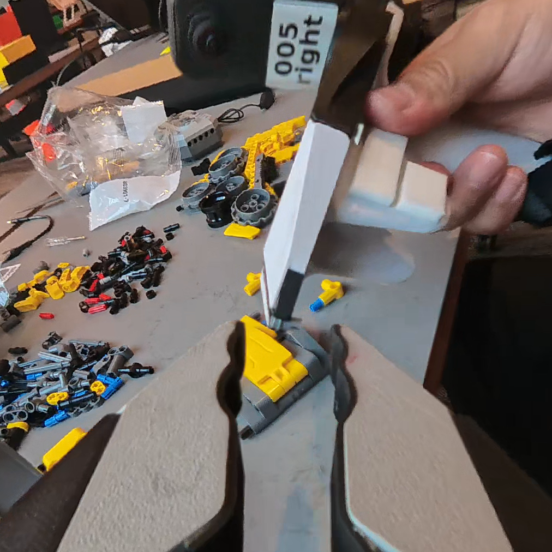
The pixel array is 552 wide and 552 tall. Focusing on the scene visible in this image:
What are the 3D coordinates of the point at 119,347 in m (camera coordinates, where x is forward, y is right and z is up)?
(0.319, -0.113, -0.056)

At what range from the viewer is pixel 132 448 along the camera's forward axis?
81 millimetres

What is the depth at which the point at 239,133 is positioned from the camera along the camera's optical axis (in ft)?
1.999

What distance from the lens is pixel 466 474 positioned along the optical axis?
0.073 m

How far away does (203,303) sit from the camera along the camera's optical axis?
32.6 centimetres

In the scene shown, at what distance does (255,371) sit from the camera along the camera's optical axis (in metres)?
0.221

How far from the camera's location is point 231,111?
0.651 meters

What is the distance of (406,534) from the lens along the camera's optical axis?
6.1cm

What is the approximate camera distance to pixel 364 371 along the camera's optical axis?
0.104 metres

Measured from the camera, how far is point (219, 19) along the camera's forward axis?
0.231 m
